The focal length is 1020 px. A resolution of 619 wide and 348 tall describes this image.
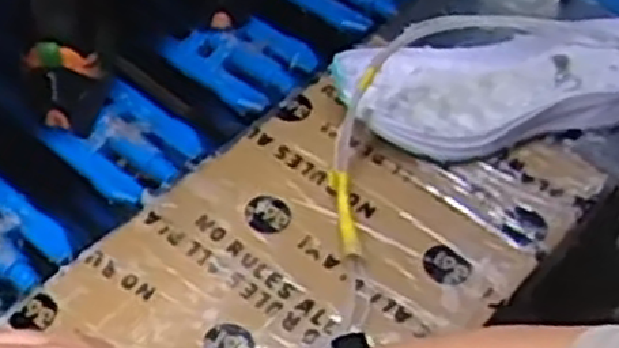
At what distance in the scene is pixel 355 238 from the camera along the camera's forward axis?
0.746m

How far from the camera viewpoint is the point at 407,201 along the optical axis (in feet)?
2.575

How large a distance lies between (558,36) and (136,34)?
38.0cm

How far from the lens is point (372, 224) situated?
769mm

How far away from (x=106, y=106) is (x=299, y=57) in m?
0.182

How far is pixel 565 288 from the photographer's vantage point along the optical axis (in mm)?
869

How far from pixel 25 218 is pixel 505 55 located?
16.11 inches

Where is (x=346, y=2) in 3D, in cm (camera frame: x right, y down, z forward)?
(3.6, -16.9, 99.4)

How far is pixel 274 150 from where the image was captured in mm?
808

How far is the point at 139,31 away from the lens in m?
0.944

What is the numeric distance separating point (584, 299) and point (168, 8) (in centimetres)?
46.2

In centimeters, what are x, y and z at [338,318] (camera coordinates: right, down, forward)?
(2.0, 10.1, 71.9)

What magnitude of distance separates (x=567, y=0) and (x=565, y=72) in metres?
0.132

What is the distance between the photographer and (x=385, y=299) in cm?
72.7

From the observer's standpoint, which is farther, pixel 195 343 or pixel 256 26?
pixel 256 26

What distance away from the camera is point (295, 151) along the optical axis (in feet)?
2.655

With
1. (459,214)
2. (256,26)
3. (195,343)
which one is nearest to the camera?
(195,343)

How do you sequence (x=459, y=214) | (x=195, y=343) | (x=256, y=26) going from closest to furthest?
(x=195, y=343) < (x=459, y=214) < (x=256, y=26)

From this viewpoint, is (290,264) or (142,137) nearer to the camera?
(290,264)

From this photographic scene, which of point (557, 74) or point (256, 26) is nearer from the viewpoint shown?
point (557, 74)

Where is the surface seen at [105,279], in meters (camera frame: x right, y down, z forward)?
(-0.144, 0.074, 0.715)

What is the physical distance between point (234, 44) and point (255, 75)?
0.046 metres

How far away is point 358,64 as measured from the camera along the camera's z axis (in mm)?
809
